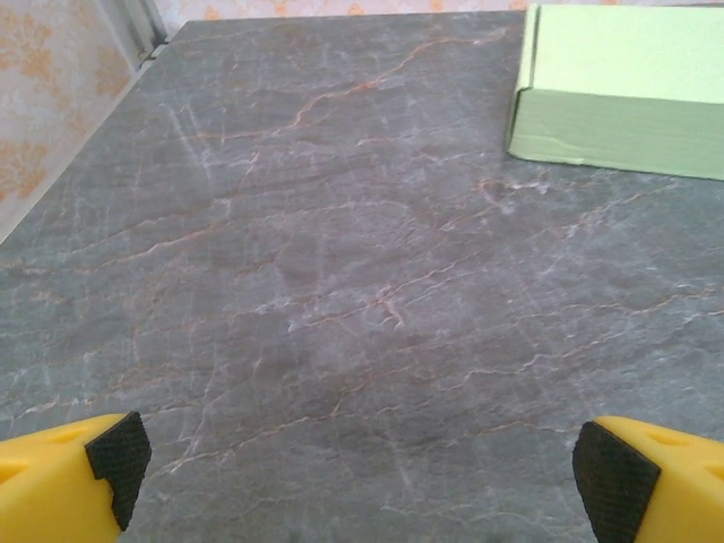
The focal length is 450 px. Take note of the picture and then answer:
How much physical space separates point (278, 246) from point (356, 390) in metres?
0.09

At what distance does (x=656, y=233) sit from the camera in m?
0.21

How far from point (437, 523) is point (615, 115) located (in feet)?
0.67

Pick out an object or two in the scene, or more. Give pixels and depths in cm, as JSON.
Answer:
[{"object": "green box", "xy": [620, 97], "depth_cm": 21.3}, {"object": "table", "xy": [341, 250], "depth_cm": 22.5}]

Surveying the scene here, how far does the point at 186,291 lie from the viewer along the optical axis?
219 millimetres

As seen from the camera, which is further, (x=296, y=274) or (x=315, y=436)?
(x=296, y=274)

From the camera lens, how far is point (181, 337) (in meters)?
0.20

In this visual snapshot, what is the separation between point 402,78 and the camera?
0.32 metres

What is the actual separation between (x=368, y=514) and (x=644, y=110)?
22.1 cm

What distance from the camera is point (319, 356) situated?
0.624ft

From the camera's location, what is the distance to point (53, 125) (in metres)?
0.37

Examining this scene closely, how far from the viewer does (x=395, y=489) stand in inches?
6.14

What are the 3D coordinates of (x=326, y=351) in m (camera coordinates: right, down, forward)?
(-0.013, 0.034, 0.191)

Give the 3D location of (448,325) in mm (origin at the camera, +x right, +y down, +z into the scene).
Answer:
(40, 23, 194)

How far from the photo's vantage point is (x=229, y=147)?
0.29m

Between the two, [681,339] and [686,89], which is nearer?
[681,339]

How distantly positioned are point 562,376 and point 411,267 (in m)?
0.08

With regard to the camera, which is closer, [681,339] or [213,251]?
[681,339]
